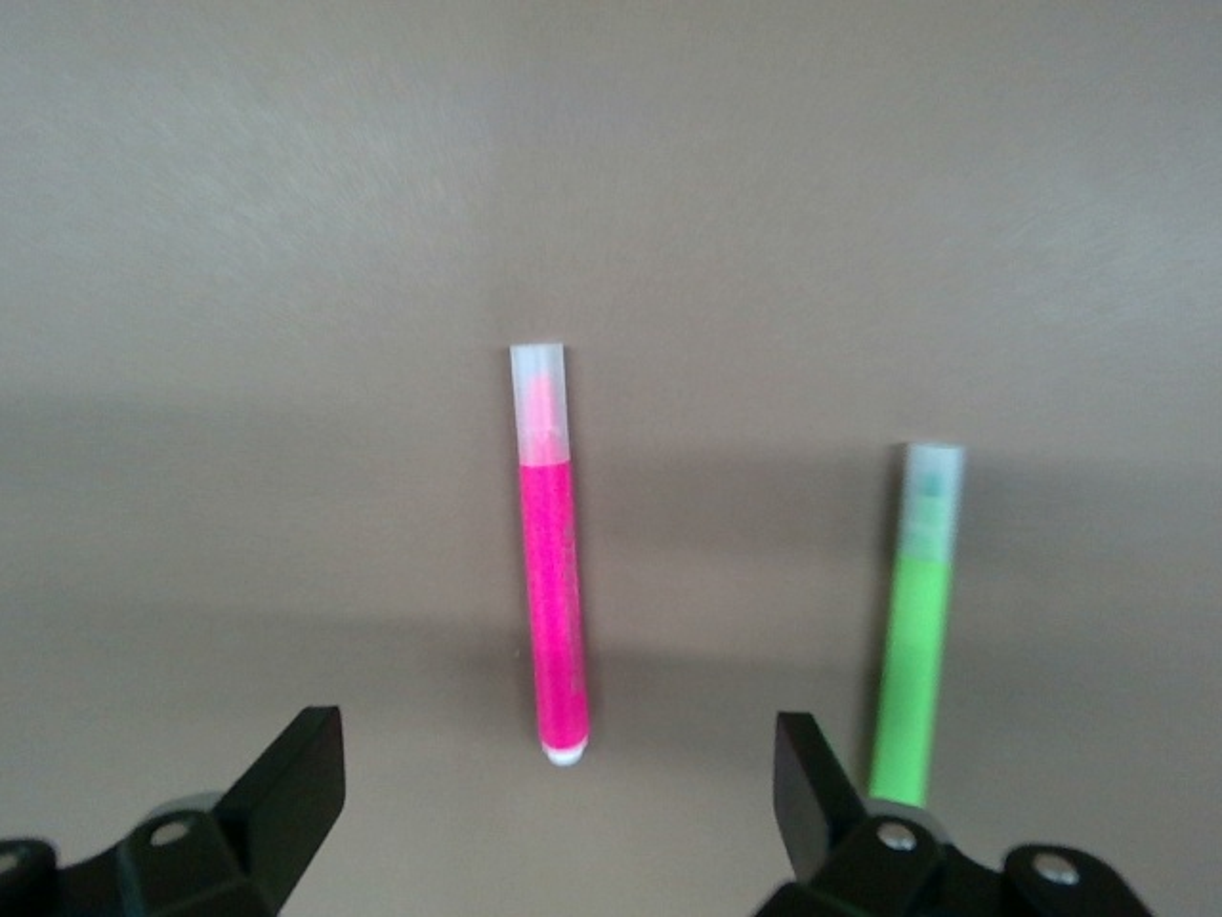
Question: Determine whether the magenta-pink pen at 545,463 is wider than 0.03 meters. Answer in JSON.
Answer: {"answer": false}

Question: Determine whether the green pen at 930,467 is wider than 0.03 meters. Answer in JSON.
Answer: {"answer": false}

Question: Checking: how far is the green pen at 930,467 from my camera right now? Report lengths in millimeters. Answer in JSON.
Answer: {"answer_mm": 217}

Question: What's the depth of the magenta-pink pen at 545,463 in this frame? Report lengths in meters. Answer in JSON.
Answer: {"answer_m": 0.215}

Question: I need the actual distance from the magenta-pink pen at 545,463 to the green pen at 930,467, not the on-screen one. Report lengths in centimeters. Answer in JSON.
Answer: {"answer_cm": 11.3}

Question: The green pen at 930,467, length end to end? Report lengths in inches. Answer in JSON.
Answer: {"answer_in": 4.5}

